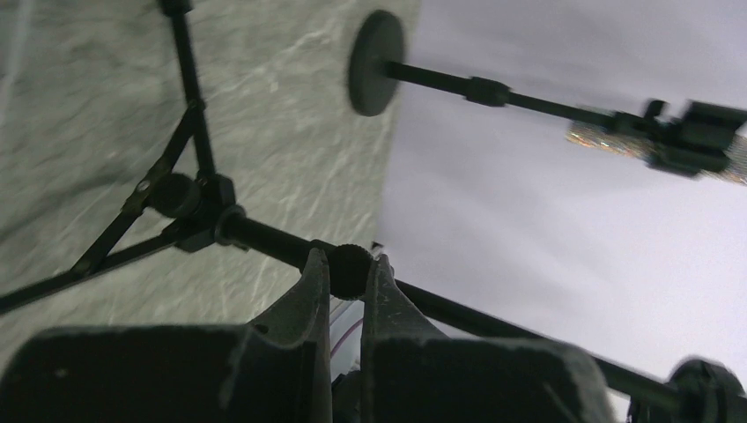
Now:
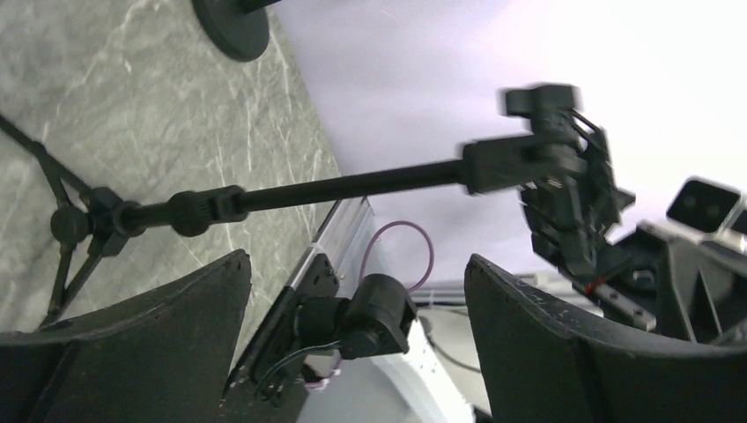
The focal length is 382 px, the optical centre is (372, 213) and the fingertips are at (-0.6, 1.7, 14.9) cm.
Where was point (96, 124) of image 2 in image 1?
[219, 132]
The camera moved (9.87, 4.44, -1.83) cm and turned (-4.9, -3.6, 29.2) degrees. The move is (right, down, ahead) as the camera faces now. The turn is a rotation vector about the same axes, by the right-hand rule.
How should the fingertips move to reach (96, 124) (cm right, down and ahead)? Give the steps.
In image 1: (219, 132)
Lens distortion: small
With the camera's turn undone = (219, 132) rotated by (4.9, 3.6, -29.2) degrees = (216, 180)
Disparity in x = 216 − 96 = 120 px
Pixels from centre = 216 − 372 = -156 px
Depth = (focal length × move right − pixels from centre × move ahead) ÷ disparity = (382 × 9.87 − (-156) × (-1.83)) ÷ 120 = (3770.34 − 285.48) ÷ 120 = 3484.86 ÷ 120 = 29.0 cm
Right of the camera ≈ -21.3 cm
Down from the camera ≈ -6.9 cm
From the fingertips = (right, down, depth) − fingertips = (-21.3, -6.9, 29.0) − (-0.6, 1.7, 14.9) = (-20.7, -8.6, 14.1) cm
Would the fingertips close on that exact spot? no
